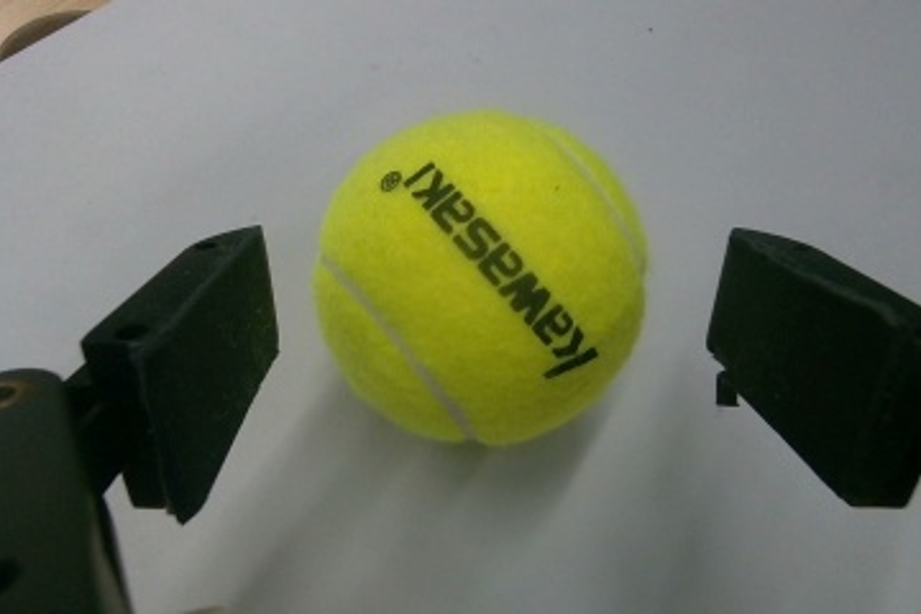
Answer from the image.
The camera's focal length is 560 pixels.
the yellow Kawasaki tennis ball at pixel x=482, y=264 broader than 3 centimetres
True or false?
true

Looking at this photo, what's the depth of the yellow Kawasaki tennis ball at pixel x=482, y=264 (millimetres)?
around 85 millimetres

